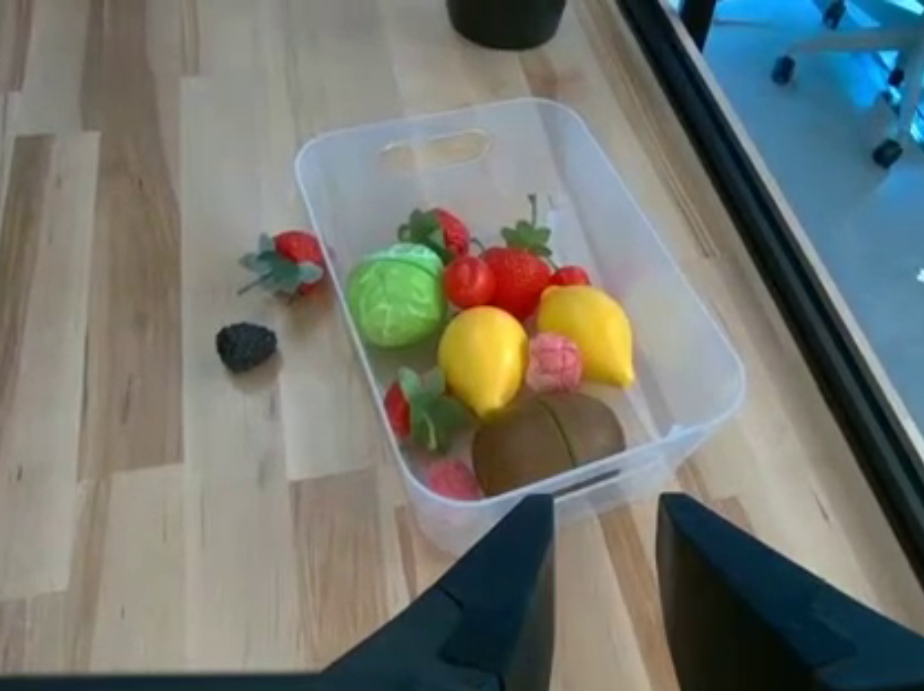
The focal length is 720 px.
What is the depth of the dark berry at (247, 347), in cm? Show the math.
True size ≈ 2.6 cm
Edges: (216, 347), (275, 347)
Size in pixels = 275 − 216 = 59 px
Distance from the camera = focal length × true size / size in pixels = 720 × 2.6 / 59 = 31.7 cm
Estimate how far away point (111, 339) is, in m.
0.35
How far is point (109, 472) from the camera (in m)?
0.31
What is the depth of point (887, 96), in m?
1.99
